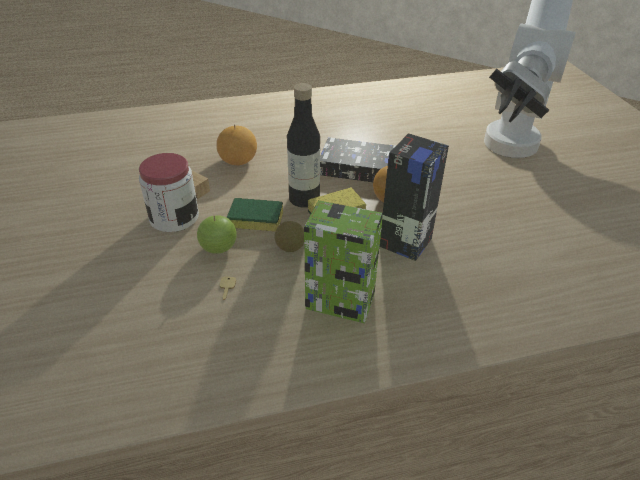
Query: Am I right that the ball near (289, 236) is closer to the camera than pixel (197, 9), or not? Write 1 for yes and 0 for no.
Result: 1
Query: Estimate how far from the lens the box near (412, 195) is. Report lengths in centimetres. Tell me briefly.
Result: It's roughly 86.7 cm from the lens.
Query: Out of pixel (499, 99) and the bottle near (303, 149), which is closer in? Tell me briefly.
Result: The bottle near (303, 149) sits closer.
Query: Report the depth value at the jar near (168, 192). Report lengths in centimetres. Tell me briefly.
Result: About 93.5 cm.
